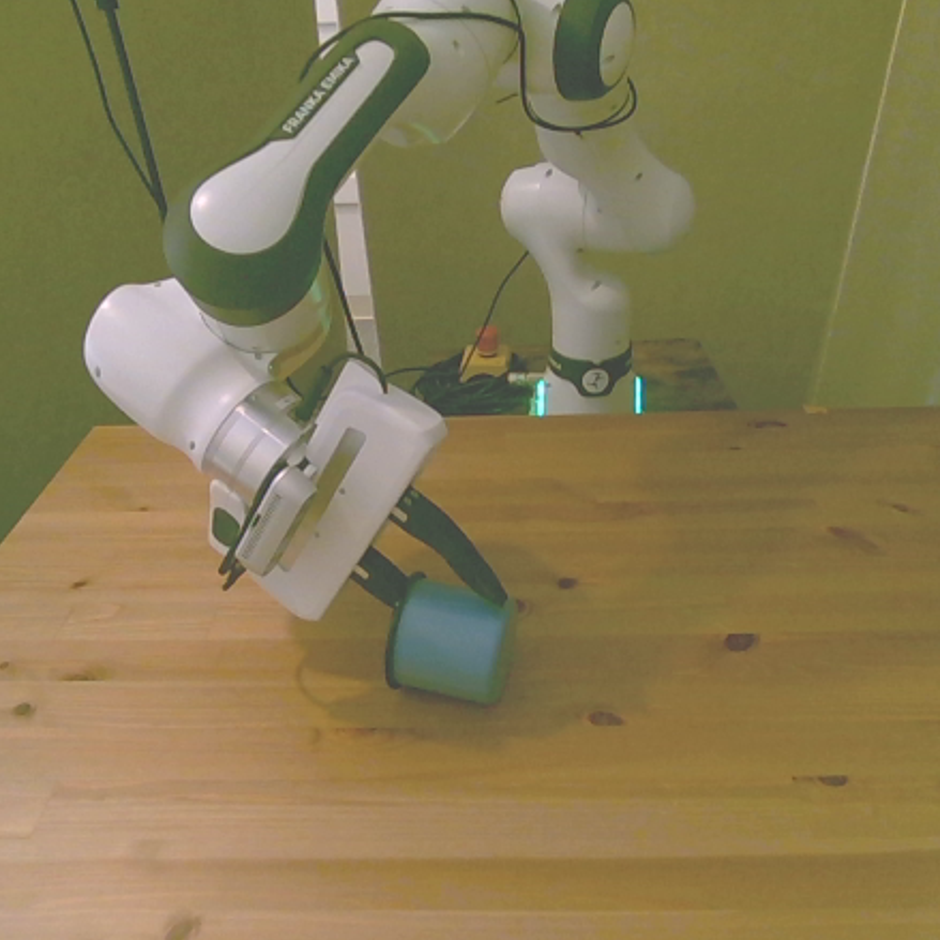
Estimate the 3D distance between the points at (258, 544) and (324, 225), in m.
0.233
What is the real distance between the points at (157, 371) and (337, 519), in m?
0.158
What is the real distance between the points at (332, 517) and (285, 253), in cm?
18.2
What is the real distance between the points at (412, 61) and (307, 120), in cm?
10.7
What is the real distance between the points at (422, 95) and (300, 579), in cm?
37.4
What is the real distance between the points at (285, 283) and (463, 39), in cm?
29.0
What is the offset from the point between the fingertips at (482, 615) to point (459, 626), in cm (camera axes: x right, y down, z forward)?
-1.7, 1.0, 1.4
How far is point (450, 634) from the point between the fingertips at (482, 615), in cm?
2.7
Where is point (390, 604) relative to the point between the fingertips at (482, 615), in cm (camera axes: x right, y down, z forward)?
-6.7, -0.6, 1.2
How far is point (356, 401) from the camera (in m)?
0.545
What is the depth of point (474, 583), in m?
0.578
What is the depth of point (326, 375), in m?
0.560
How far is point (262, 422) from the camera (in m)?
0.569
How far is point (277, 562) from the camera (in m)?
0.630
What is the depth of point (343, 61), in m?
0.576
